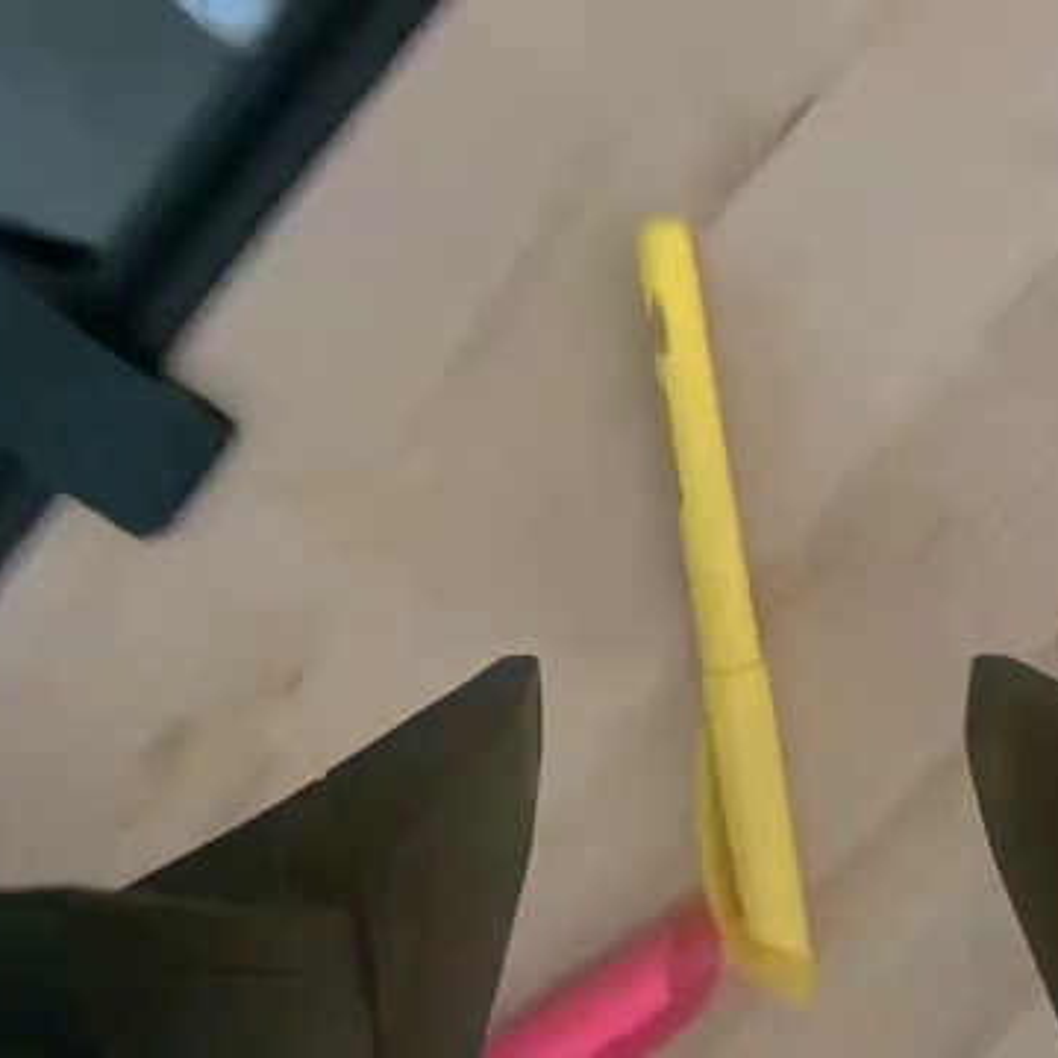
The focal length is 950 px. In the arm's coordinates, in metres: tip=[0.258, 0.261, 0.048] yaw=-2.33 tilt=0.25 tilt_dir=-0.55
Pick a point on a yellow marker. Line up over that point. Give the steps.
Yellow marker: at (747, 839)
Where the gripper would land: (749, 606)
Offset right in the picture: about 0.000 m
Offset up in the picture: about -0.040 m
Picture right, in the arm's axes = (cos(yaw), sin(yaw)) = (cos(-2.33), sin(-2.33)) = (-0.688, -0.725)
Picture up, in the arm's axes = (-sin(yaw), cos(yaw)) = (0.725, -0.688)
Move = offset right * picture right + offset up * picture up = 0.000 * (-0.688, -0.725) + (-0.040) * (0.725, -0.688) = (-0.029, 0.028) m
Goal = tip + move = (0.258, 0.261) + (-0.029, 0.028) = (0.229, 0.289) m
Distance to move = sqrt((-0.029)^2 + 0.028^2) = 0.040 m
Lined up already (within 0.02 m)? 0.040 >= 0.02, so no
